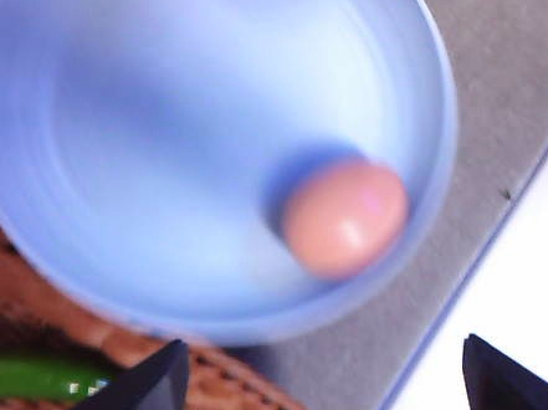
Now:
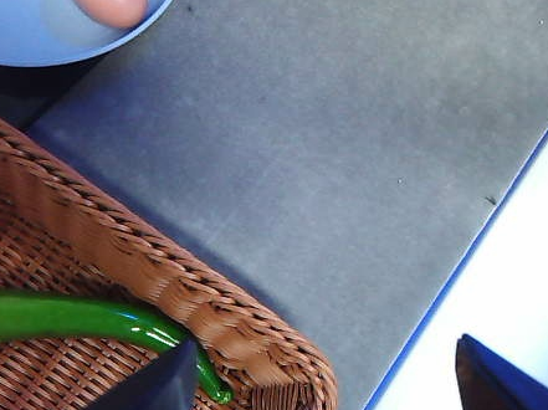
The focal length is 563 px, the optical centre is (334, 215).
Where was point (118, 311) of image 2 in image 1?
[49, 366]
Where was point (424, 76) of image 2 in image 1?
hidden
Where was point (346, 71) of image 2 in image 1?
hidden
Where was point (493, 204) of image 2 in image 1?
[508, 199]
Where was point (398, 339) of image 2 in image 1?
[396, 365]
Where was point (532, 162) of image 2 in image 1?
out of view
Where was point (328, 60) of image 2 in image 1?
hidden
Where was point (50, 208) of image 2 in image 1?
out of view
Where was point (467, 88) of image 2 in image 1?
[480, 57]
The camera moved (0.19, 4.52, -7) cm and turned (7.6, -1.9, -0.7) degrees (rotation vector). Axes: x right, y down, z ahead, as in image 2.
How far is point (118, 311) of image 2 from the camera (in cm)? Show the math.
Match in image 1: (49, 366)
Lens distortion: small
Without the rotation = (49, 366) rotated by (-7.6, 1.9, 0.7) degrees = (58, 443)
Shift in y = 443 - 311 = 132 px
Pixels from centre = 443 - 215 = 228 px
Depth = (focal length · move down - pixels from centre · move ahead) / shift = (563 · 4.52 - 228 · (-7)) / 132 = (2544.76 - (-1596)) / 132 = 4140.76 / 132 = 31.4 cm
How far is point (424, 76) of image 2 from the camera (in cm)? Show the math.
Match in image 1: hidden, so can't triangulate
Estimated depth ≈ 41.3 cm
